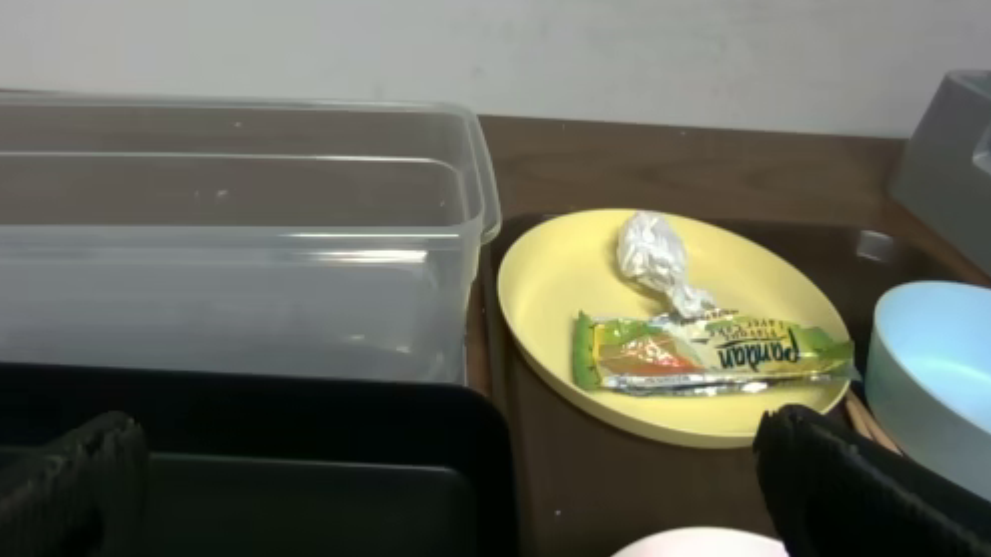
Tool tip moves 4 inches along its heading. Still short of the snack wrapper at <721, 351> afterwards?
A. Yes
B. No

A

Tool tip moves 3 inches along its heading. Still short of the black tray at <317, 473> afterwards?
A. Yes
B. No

A

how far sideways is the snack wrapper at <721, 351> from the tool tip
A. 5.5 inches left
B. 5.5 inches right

B

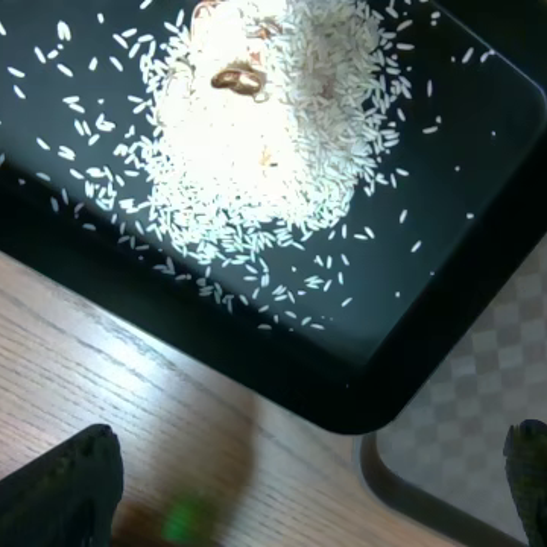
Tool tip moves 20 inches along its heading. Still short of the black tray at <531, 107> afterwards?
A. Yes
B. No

B

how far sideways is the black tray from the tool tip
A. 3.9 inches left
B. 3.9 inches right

B

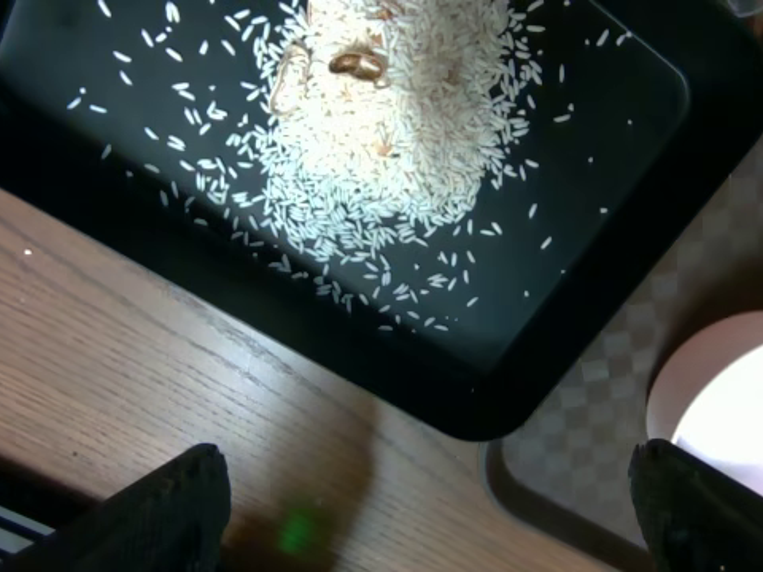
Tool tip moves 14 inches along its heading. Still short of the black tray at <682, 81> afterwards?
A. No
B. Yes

A

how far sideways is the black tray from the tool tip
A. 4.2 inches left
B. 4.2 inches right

B

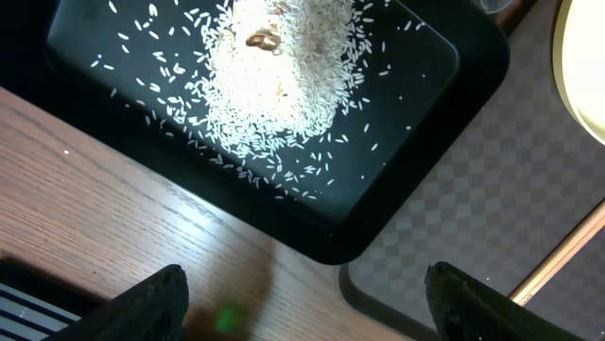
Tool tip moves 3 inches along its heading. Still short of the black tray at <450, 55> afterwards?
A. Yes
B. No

A

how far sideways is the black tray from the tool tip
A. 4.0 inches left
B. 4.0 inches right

B

